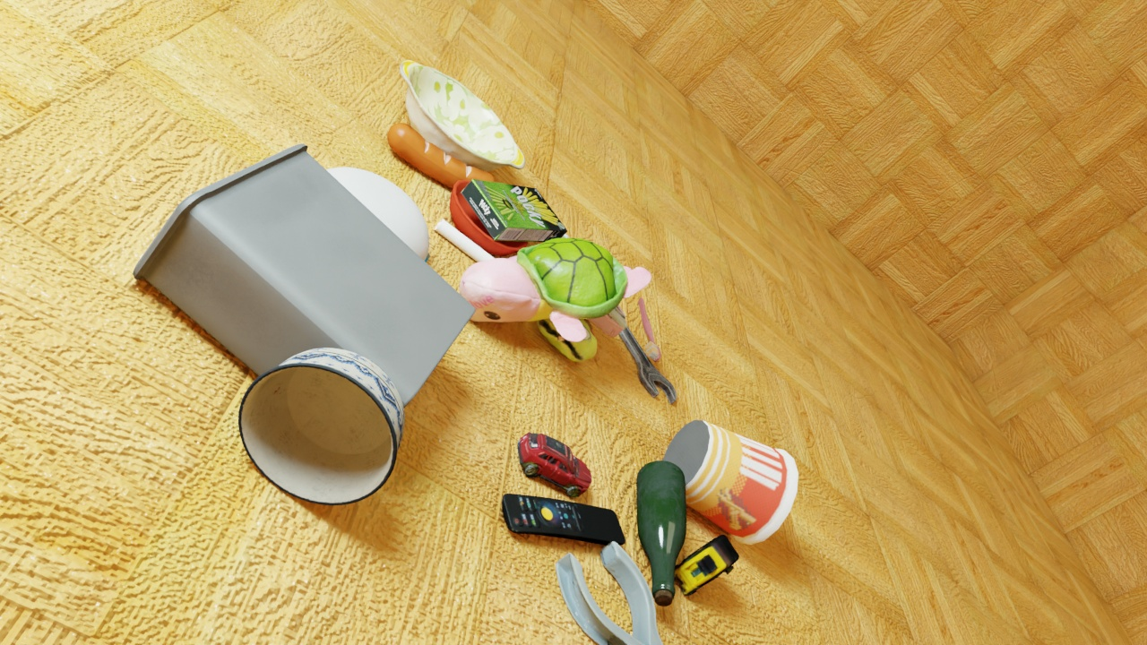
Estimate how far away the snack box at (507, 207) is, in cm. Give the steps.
Edges: (462, 191), (566, 231)
True span ~ 14.7 cm
Span in pixels = sqrt((566 - 462)**2 + (231 - 191)**2) = 111 px
Focal length ~ 820 px
Depth = focal length * true span / span in pixels = 820 * 14.7 / 111 = 108.6 cm
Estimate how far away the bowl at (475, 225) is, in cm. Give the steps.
Edges: (452, 188), (515, 253)
True span ~ 11.9 cm
Span in pixels = sqrt((515 - 452)**2 + (253 - 188)**2) = 91 px
Depth = focal length * true span / span in pixels = 820 * 11.9 / 91 = 107.2 cm
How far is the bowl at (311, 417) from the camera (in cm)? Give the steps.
Edges: (239, 423), (403, 423)
True span ~ 12.1 cm
Span in pixels = 403 - 239 = 164 px
Depth = focal length * true span / span in pixels = 820 * 12.1 / 164 = 60.5 cm
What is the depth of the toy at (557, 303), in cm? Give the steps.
Edges: (458, 290), (625, 328)
True span ~ 20.2 cm
Span in pixels = sqrt((625 - 458)**2 + (328 - 290)**2) = 171 px
Depth = focal length * true span / span in pixels = 820 * 20.2 / 171 = 96.9 cm
